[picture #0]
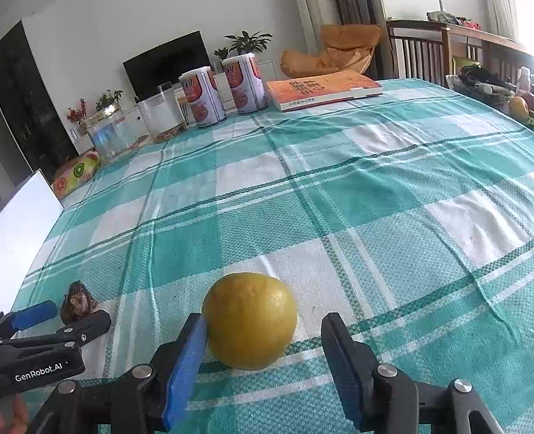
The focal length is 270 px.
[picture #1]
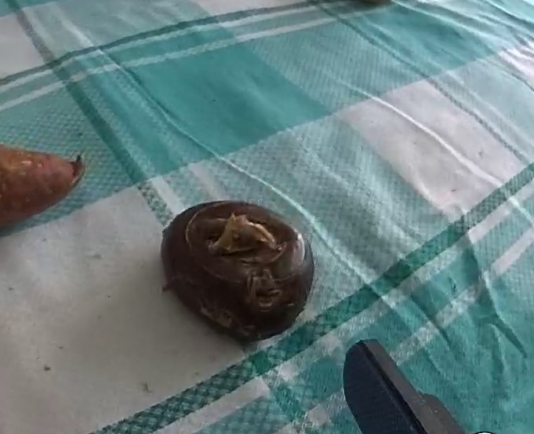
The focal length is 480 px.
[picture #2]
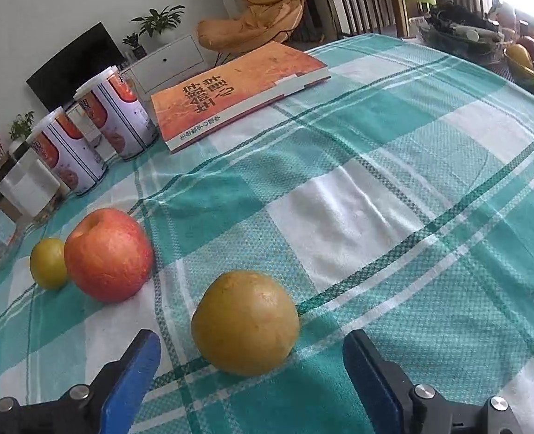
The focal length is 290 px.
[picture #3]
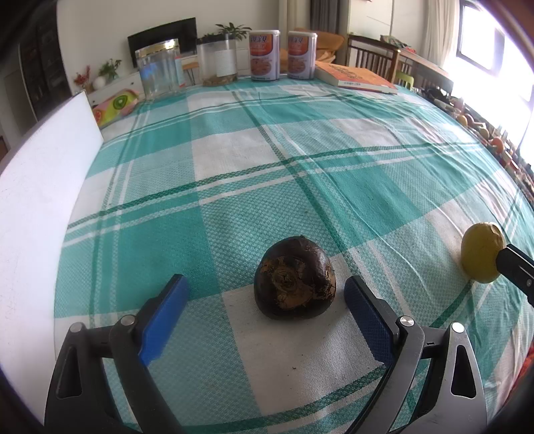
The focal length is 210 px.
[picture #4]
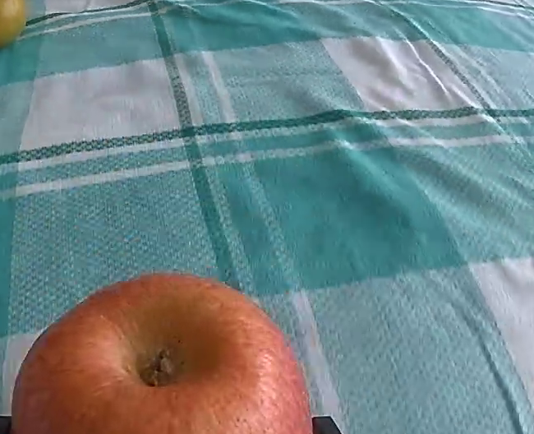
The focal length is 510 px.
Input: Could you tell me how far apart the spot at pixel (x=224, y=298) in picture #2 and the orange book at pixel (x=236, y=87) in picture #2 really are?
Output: Approximately 0.273 m.
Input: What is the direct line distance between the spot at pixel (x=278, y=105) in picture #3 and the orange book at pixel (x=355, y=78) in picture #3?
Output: Around 0.265 m, point to point.
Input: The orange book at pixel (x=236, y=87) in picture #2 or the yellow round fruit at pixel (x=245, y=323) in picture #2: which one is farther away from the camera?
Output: It would be the orange book.
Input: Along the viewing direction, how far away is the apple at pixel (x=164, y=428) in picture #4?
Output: It's 0.075 m away.
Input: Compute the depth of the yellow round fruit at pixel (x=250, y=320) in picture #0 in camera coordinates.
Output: Around 0.096 m.
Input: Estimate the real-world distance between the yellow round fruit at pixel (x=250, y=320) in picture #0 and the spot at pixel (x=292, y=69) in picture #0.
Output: That's roughly 1.998 m.
